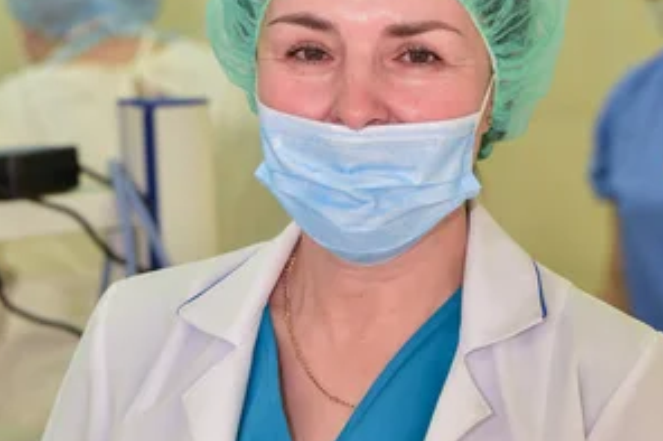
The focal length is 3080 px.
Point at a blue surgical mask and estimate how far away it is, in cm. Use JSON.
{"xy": [368, 180], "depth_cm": 218.0}
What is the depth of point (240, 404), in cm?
225.6
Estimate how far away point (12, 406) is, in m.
3.89
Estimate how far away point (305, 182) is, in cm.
220.4
